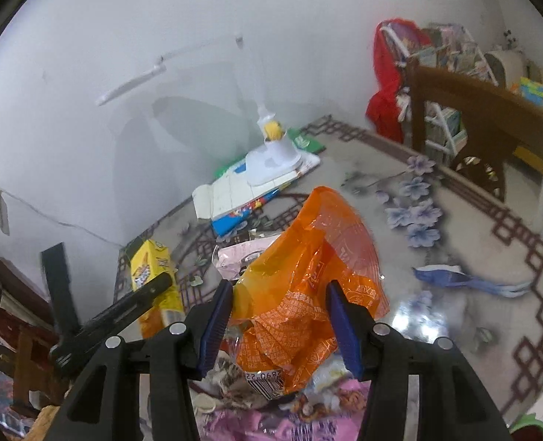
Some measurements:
Operator: How far away from the viewer does pixel 107,201 sit in cm?
Robot: In camera coordinates, pixel 107,201 has a depth of 60.5 cm.
Operator: Can you tell how far pixel 273,330 is from the camera in cm?
Robot: The camera depth at pixel 273,330 is 9.8 cm.
Operator: Is it pixel 233,150 or pixel 448,179 that's closer to the camera?
Robot: The nearer to the camera, of pixel 233,150 and pixel 448,179, is pixel 448,179.
Operator: At what distance from the camera does pixel 158,339 appear in cm?
Robot: Pixel 158,339 has a depth from the camera of 6.6 cm.
Operator: Depth estimate for pixel 205,235, please. Give it in cm.
Robot: Along the camera's viewing axis, pixel 205,235 is 52.9 cm out.
Operator: how far is it pixel 273,330 to pixel 233,150
Give it in cm.
Robot: Pixel 273,330 and pixel 233,150 sit about 67.9 cm from each other.
